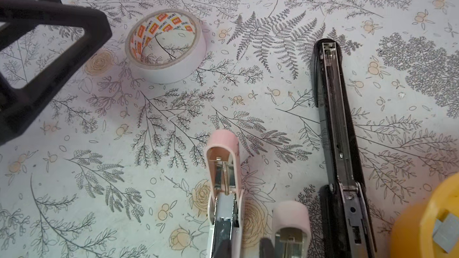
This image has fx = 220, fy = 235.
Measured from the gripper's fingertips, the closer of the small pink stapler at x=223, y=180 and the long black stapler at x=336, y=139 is the small pink stapler.
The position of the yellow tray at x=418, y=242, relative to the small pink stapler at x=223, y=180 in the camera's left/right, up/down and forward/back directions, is 11.1 cm to the right, 1.9 cm down and 5.5 cm back.
